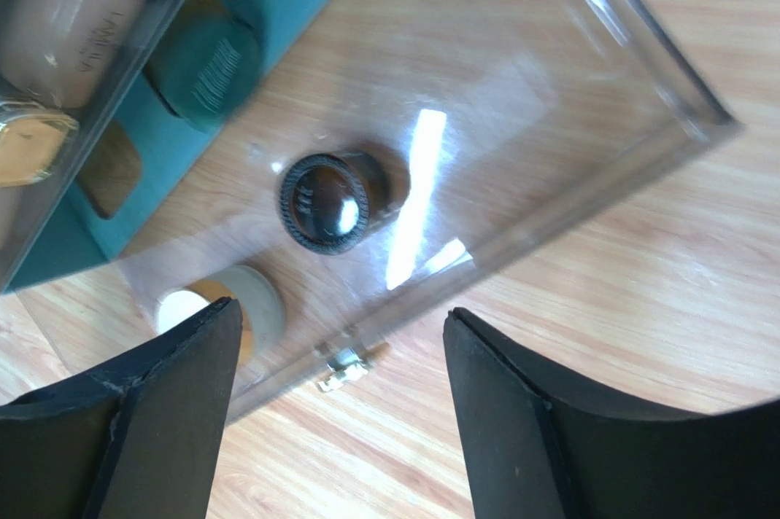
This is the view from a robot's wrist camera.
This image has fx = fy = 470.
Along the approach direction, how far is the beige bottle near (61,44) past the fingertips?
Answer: Roughly 6.6 cm.
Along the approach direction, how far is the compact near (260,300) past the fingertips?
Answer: Roughly 6.9 cm.
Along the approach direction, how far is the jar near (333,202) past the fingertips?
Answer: Roughly 7.2 cm.
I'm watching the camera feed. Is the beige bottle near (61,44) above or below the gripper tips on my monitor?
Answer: Above.
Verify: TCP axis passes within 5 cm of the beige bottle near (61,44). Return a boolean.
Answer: False
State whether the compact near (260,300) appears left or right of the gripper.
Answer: Left.
